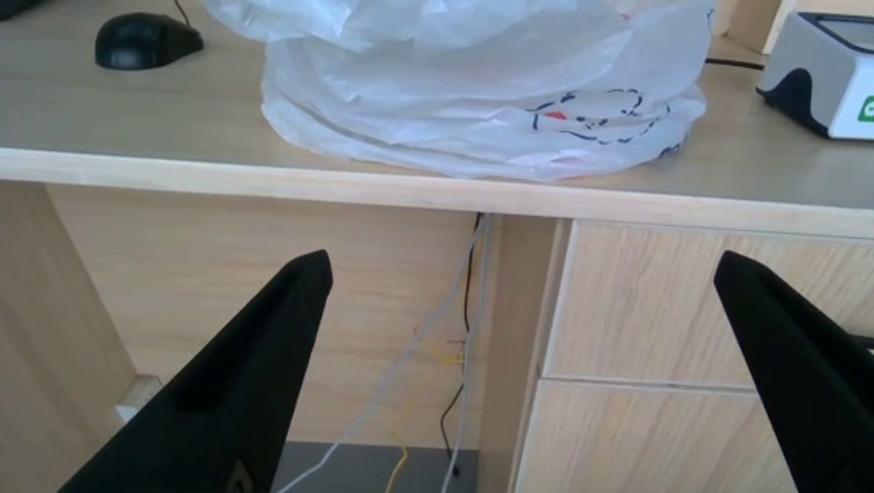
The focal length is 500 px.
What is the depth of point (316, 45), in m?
0.218
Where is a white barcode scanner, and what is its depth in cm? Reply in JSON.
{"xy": [868, 77], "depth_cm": 33.2}
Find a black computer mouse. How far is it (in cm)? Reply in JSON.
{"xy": [148, 37], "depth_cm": 38.0}
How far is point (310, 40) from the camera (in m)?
0.218
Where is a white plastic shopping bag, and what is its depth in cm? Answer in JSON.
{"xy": [477, 77], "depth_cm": 23.2}
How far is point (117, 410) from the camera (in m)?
0.987
